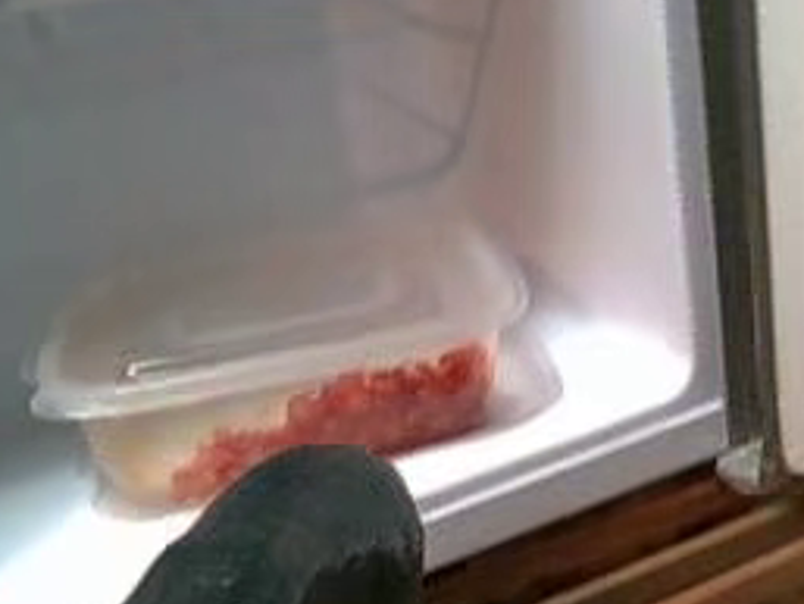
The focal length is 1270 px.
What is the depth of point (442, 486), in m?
0.45
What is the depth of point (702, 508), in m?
0.50
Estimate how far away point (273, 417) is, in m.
0.46
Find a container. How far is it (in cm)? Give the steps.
Position in the image: (201, 364)
Endpoints: (45, 418), (524, 296)
Apparent span = √((524 − 45)² + (418 − 296)²) = 494 px
True span ≈ 18.2 cm
Distance = focal length × true span ÷ apparent span = 1270 × 18.2 ÷ 494 = 46.8 cm
